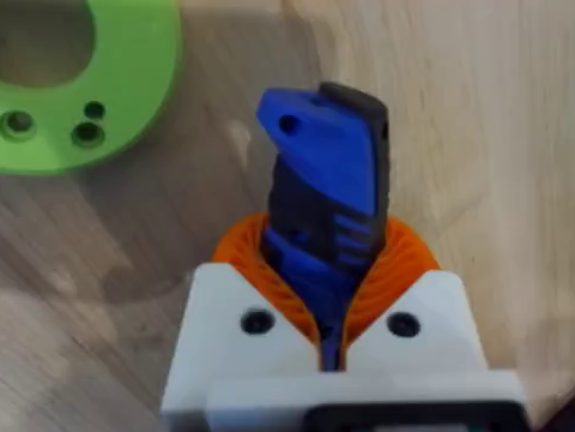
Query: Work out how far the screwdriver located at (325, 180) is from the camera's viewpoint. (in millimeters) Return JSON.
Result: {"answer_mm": 152}
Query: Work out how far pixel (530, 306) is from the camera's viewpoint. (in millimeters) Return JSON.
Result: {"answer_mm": 341}
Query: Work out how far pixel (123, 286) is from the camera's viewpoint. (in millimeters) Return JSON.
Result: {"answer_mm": 192}
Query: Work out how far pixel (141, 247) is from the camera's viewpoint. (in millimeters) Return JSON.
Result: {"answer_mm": 189}
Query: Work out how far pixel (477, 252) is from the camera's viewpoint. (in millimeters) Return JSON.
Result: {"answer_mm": 287}
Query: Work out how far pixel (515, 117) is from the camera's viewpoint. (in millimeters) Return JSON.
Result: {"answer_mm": 256}
